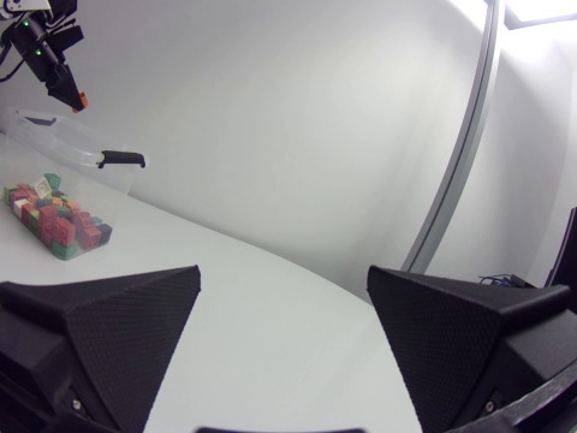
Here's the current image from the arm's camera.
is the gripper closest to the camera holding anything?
no, its two black fingers are open with nothing between them.
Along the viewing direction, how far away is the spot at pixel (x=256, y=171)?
781 mm
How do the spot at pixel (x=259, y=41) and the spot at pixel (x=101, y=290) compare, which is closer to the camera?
The spot at pixel (x=101, y=290)
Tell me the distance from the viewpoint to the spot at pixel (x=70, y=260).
324 mm
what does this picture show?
an open black gripper over a mostly bare white table, with a clear plastic bin of colorful bricks at the left and another robot arm holding an orange piece above it.
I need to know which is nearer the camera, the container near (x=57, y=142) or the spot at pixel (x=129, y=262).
The container near (x=57, y=142)
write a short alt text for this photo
a wrist camera view of a white table with a clear bin of colorful toy bricks on the left.
